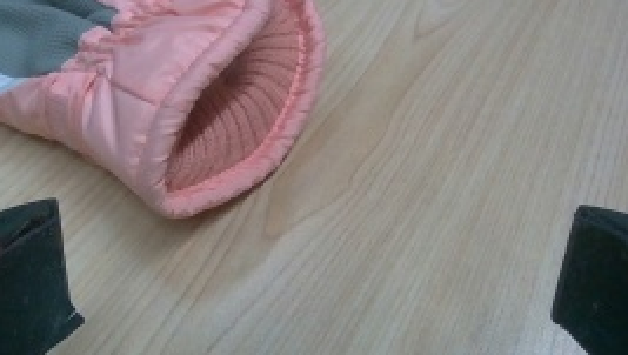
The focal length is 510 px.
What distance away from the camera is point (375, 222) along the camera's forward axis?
6.27 inches

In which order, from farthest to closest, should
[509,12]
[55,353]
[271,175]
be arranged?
[509,12] > [271,175] > [55,353]

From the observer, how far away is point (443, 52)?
0.227 metres

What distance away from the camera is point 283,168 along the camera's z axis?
6.90 inches

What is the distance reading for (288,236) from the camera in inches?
6.08

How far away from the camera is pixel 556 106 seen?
201 mm

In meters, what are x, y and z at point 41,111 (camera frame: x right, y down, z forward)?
(-0.091, -0.022, 0.163)

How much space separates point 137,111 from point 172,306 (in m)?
0.055

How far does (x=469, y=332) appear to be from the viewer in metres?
0.134

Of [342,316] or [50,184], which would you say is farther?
[50,184]

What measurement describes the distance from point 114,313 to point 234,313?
0.033 m

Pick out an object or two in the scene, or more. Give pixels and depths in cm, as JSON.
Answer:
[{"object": "grey palm", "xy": [45, 36], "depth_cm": 17.4}]

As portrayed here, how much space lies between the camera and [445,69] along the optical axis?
218 millimetres

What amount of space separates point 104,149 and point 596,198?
0.497 feet

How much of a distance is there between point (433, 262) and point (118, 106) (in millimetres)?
101

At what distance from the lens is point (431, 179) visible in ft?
0.567

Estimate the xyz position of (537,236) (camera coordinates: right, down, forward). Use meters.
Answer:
(0.065, 0.018, 0.157)

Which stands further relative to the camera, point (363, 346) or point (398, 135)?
point (398, 135)
